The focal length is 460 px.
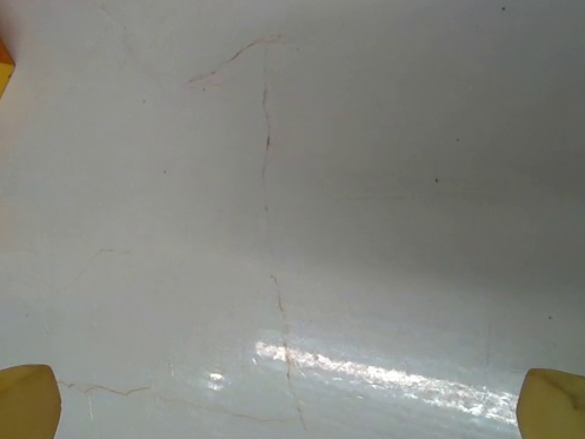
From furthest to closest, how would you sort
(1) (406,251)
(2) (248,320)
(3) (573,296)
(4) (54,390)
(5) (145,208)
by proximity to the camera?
(5) (145,208), (2) (248,320), (1) (406,251), (3) (573,296), (4) (54,390)

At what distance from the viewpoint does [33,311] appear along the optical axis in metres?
0.244

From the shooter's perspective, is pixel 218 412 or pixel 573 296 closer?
pixel 573 296

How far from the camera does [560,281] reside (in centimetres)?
11.9

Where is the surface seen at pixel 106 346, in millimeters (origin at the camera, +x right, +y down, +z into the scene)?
(-87, 60, 214)

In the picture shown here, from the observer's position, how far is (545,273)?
0.395 ft

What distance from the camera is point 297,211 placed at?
0.157m

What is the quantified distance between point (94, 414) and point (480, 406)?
7.15 inches

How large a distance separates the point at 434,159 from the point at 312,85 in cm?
4.7

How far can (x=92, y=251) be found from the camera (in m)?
0.215

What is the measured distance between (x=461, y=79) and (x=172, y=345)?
0.147 metres

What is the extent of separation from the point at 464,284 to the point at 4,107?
0.248 metres

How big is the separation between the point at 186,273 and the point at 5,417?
0.109 m

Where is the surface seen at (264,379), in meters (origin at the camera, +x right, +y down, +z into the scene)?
(-0.010, 0.059, 0.168)

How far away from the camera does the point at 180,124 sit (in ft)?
0.595

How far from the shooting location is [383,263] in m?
0.143

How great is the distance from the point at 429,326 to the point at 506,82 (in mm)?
71

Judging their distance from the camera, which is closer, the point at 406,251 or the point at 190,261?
the point at 406,251

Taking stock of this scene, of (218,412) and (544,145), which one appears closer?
(544,145)

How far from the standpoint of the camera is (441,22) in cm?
13.0

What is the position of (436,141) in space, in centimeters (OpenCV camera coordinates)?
(4.1, -2.2, 13.2)

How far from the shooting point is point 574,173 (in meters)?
0.116

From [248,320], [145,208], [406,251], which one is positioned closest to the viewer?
[406,251]
